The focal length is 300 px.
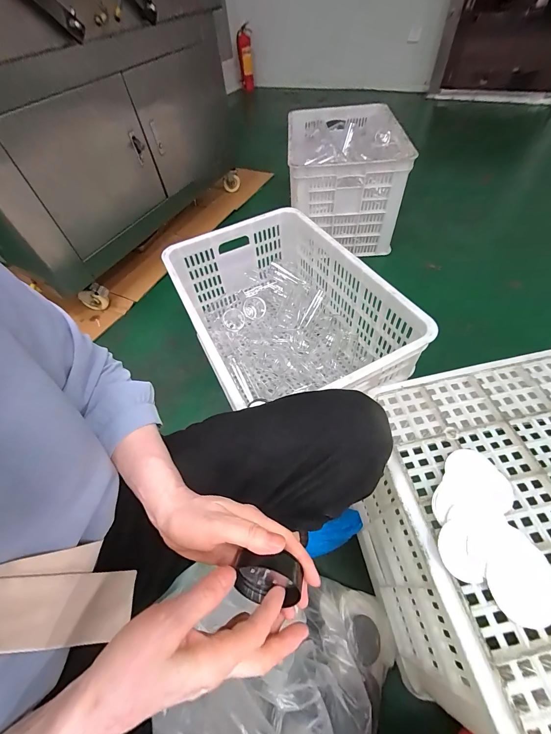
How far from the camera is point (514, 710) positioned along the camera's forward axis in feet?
0.855

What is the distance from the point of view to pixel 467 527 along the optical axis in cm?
34.2

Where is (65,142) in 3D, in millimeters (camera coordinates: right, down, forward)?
(-669, -717, 942)

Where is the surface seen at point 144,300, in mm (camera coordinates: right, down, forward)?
(-493, -251, 1110)

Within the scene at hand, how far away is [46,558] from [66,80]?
1045 mm

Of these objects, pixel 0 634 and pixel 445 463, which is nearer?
pixel 0 634

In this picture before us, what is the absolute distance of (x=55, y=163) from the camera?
3.179 feet

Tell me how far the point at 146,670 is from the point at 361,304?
73.1cm

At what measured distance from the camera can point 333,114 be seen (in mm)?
1164

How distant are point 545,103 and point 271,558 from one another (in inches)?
104.28

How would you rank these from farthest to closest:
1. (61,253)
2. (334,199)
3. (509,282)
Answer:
(509,282)
(334,199)
(61,253)

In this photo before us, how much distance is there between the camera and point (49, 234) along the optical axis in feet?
2.816

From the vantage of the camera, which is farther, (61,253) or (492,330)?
(492,330)

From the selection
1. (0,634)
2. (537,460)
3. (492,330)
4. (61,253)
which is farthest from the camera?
(492,330)

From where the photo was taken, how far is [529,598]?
30.0cm

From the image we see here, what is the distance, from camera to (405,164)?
2.955 ft

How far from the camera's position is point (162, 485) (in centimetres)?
30.4

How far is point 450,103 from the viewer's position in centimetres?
177.7

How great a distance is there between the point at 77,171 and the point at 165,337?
24.84 inches

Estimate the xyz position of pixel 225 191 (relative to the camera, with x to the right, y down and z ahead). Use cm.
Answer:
(-26.2, -91.5, 153.8)

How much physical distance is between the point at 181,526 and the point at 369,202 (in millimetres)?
1121

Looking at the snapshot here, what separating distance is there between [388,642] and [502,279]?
1582mm

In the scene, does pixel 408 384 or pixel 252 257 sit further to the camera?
pixel 252 257
